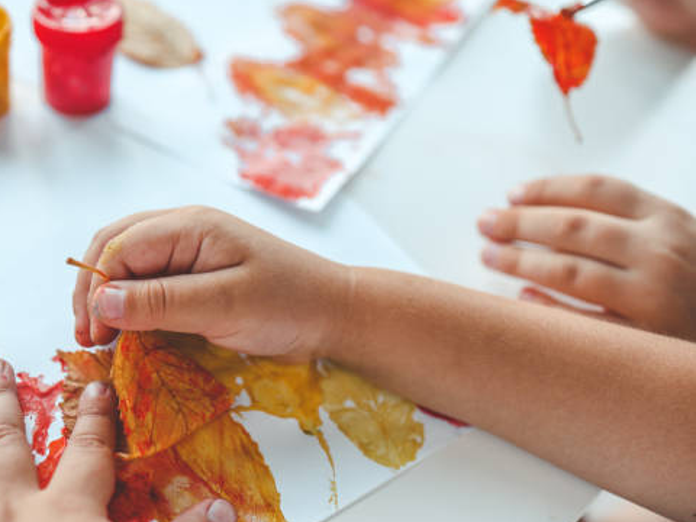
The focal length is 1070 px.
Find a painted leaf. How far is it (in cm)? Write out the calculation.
Position in the image: (212, 479)
Edge pixels: (132, 460), (284, 518)
Size in pixels = sqrt((284 - 132)^2 + (518 - 460)^2) = 163 px
Actual size: about 4.5 cm
Depth = focal length * actual size / size in pixels = 1070 * 4.5 / 163 = 29.5 cm
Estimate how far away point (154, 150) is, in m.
0.375
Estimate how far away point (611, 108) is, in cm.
41.8
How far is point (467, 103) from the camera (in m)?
0.412
